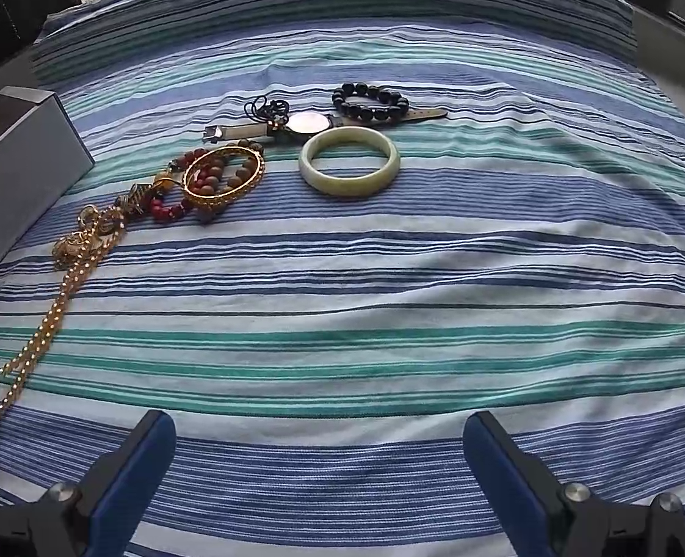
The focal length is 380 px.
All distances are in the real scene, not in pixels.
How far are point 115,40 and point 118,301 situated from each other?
593 millimetres

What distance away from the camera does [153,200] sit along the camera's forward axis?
270mm

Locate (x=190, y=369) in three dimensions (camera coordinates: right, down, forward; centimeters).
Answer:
(-8.6, 5.1, 19.6)

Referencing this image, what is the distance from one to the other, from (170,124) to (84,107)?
0.24m

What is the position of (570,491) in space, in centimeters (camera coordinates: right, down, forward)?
(5.4, 4.8, 6.5)

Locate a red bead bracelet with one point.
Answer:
(168, 209)

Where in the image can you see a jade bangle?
(348, 162)

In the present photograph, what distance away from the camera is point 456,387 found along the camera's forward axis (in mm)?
182

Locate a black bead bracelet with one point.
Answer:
(368, 102)

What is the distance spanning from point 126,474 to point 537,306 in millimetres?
220

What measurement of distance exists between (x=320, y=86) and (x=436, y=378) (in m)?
0.32

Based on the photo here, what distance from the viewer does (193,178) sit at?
0.28 meters

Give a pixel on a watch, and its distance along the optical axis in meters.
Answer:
[305, 124], 0.303 meters

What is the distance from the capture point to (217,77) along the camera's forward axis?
401 millimetres

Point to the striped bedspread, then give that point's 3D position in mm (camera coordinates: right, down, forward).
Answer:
(444, 280), at (61, 0, 218)

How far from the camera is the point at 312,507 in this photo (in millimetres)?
152

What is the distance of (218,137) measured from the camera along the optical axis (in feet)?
0.96

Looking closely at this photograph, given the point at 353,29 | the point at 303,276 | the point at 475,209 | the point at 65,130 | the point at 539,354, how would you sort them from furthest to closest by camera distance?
1. the point at 353,29
2. the point at 65,130
3. the point at 475,209
4. the point at 303,276
5. the point at 539,354

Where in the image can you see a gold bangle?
(226, 176)

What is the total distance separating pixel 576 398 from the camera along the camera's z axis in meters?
0.17

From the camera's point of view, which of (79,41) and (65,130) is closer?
(65,130)

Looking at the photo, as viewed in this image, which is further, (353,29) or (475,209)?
(353,29)

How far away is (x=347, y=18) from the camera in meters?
0.50
